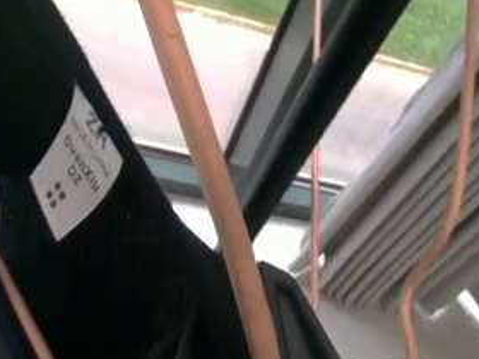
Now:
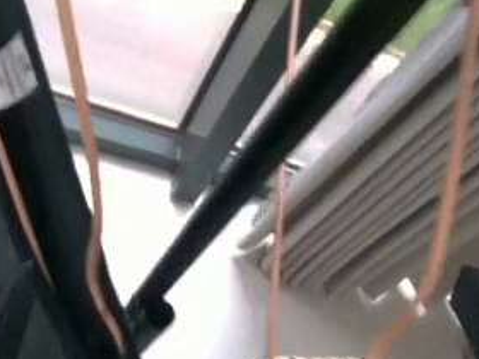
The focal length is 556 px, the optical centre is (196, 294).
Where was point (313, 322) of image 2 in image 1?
[371, 340]
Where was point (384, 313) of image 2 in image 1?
[444, 327]
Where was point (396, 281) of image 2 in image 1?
[453, 295]
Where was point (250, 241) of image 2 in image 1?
[300, 263]
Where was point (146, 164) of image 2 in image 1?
[192, 198]
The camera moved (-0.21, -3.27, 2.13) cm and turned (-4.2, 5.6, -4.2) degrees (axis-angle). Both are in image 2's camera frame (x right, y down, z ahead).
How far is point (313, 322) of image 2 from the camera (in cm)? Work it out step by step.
Match in image 1: (371, 340)
Lens distortion: small
Corrected for the turn = (371, 340) rotated by (4.2, -5.6, 4.2) degrees = (310, 309)
Parallax in y = 309 - 322 = -13 px
Pixels from centre = 309 - 294 = 15 px
Depth = (focal length · move down - pixels from centre · move ahead) / parallax = (556 · (-3.27) - 15 · 2.13) / (-13) = (-1818.12 - 31.95) / (-13) = -1850.07 / (-13) = 142.3 cm
